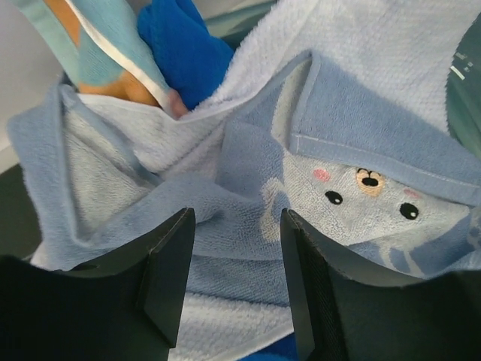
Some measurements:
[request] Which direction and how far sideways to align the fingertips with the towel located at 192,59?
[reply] 1.1 in left, approximately.
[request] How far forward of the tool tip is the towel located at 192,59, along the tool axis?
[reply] 3.6 in from the fingertips.
